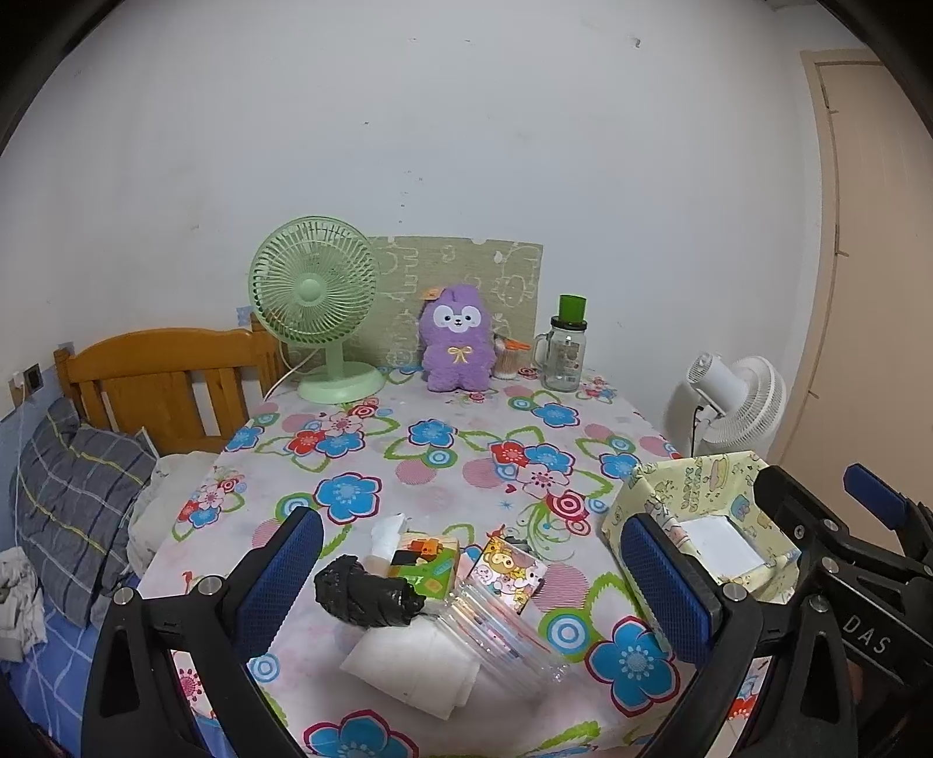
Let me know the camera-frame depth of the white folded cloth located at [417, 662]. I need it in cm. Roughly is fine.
21 centimetres, roughly.
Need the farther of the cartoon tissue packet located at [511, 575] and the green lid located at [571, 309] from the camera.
That would be the green lid.
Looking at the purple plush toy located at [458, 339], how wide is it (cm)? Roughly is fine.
13 centimetres, roughly.
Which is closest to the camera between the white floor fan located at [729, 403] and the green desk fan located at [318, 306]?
The green desk fan is closest.
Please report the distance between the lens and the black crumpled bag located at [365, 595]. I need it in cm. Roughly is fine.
Roughly 22 centimetres from the viewpoint.
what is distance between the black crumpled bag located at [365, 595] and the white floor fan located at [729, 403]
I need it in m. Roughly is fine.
Estimated: 0.87 metres.
